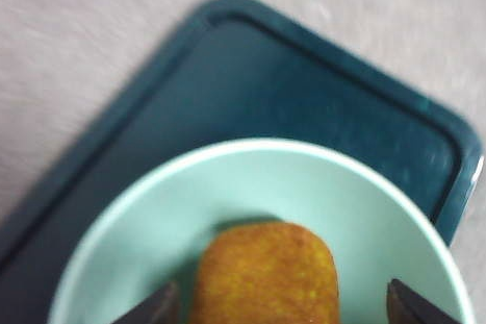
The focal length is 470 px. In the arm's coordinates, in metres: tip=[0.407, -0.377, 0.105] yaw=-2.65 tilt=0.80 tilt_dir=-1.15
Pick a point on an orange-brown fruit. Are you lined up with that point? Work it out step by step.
Orange-brown fruit: pixel (262, 323)
Where the gripper would land, going straight down: (281, 313)
Offset right in the picture ≈ -0.005 m
Offset up in the picture ≈ -0.003 m
Picture right, in the arm's axes = (cos(yaw), sin(yaw)) = (cos(-2.65), sin(-2.65)) = (-0.882, -0.472)
Picture up, in the arm's axes = (-sin(yaw), cos(yaw)) = (0.472, -0.882)
Move = offset right × picture right + offset up × picture up = -0.005 × (-0.882, -0.472) + (-0.003) × (0.472, -0.882) = (0.003, 0.005) m
Target = tip + move = (0.407, -0.377) + (0.003, 0.005) = (0.410, -0.372) m
Length of the move = √(0.003² + 0.005²) = 0.006 m
Lined up (within 0.02 m)? 0.006 < 0.02, so yes
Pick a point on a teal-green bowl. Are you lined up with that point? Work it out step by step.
Teal-green bowl: pixel (151, 234)
Where the gripper would land, going straight down: (281, 313)
Offset right in the picture ≈ -0.045 m
Offset up in the picture ≈ 0.029 m
Picture right, in the arm's axes = (cos(yaw), sin(yaw)) = (cos(-2.65), sin(-2.65)) = (-0.882, -0.472)
Picture up, in the arm's axes = (-sin(yaw), cos(yaw)) = (0.472, -0.882)
Move = offset right × picture right + offset up × picture up = -0.045 × (-0.882, -0.472) + 0.029 × (0.472, -0.882) = (0.053, -0.004) m
Target = tip + move = (0.407, -0.377) + (0.053, -0.004) = (0.460, -0.381) m
Length of the move = √(0.053² + (-0.004)²) = 0.053 m
Lined up (within 0.02 m)? 0.053 ≥ 0.02, so no
